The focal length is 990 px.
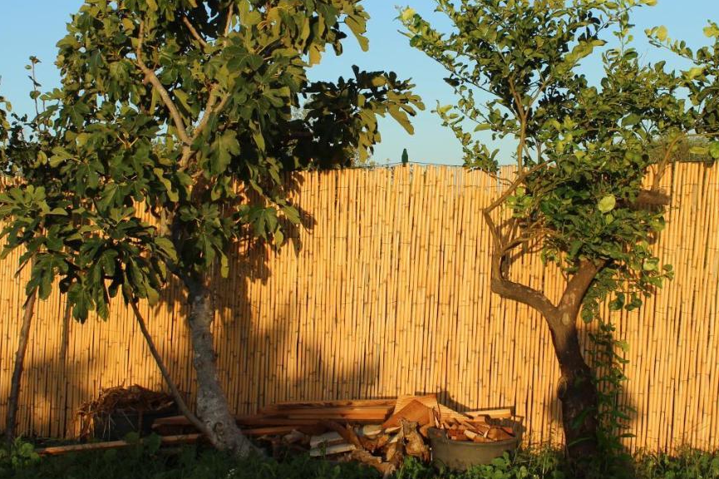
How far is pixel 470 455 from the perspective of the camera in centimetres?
593

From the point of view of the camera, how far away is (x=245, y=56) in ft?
19.0

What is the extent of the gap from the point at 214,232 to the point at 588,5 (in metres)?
2.82

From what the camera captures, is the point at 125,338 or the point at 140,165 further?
the point at 125,338

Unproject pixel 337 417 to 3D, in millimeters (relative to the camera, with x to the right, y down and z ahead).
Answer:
(-143, 1202, 6797)

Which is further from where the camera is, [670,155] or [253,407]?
[253,407]

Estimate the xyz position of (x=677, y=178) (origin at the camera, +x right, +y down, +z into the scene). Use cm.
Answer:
(200, -38, 614)

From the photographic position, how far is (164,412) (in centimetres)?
743

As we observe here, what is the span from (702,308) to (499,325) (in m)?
1.33

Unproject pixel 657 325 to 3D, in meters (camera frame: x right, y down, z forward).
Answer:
(1.89, 0.55, 6.24)

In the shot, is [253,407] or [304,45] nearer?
[304,45]

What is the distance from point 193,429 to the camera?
715cm

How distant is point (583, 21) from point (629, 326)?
1964 mm

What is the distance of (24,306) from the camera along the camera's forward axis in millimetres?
8062

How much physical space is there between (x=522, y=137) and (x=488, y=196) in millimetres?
691

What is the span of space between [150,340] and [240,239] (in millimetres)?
1189

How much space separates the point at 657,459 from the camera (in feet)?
20.0

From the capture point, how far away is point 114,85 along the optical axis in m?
6.58

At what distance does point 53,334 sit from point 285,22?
3.53 metres

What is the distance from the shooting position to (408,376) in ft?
22.9

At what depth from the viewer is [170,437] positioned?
22.6ft
